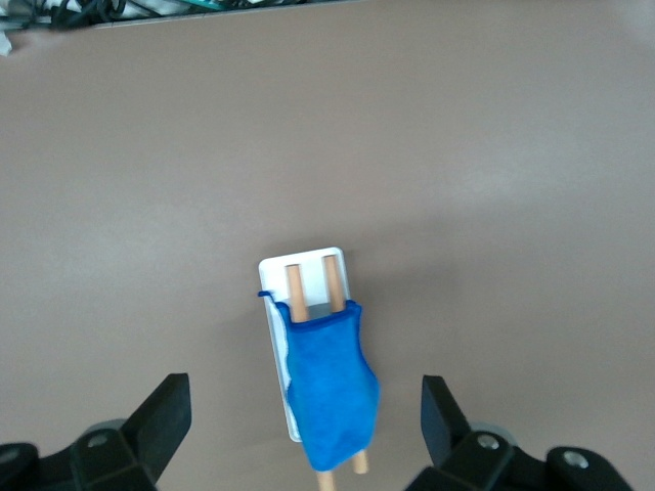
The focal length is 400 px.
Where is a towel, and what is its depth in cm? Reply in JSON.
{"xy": [330, 385], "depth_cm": 39.0}
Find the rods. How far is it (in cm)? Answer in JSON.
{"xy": [294, 285], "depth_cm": 37.8}
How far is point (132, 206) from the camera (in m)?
0.48
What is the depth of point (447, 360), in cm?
54.7
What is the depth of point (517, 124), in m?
0.55
